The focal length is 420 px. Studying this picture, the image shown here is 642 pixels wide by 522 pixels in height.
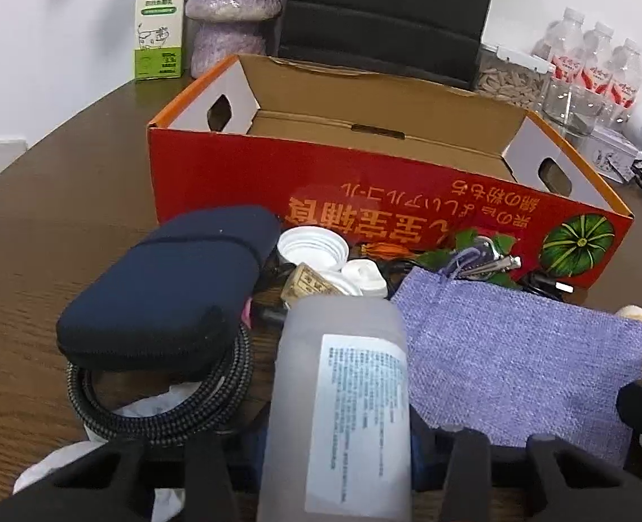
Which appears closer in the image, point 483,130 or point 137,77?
point 483,130

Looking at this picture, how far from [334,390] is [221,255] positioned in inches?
3.31

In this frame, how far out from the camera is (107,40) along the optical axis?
1.988ft

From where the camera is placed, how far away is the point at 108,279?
153mm

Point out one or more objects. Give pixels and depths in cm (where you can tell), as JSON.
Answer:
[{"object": "coiled black cable", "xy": [163, 410]}, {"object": "open red cardboard box", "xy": [388, 190], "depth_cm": 24.2}, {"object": "dark blue zip case", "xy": [174, 286], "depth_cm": 14.4}, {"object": "frosted plastic container", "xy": [343, 404], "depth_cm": 10.6}, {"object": "purple cloth pouch", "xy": [507, 359], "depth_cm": 18.8}]

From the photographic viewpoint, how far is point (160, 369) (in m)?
0.132

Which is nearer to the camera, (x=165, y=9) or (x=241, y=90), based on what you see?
(x=241, y=90)

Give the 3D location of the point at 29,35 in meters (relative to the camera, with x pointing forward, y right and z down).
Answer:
(0.588, -0.568, -0.460)

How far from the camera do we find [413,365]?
0.187m

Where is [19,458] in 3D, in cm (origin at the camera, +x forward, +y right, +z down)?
(13.5, -13.5, 8.2)

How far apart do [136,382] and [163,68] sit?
53.0 cm

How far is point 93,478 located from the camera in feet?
0.245

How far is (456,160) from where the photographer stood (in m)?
0.427

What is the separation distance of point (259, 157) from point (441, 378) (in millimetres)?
152

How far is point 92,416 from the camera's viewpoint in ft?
0.482

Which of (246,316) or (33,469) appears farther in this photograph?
(246,316)

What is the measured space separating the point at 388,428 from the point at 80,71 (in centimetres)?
82.3

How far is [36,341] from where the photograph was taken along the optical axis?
7.30 inches
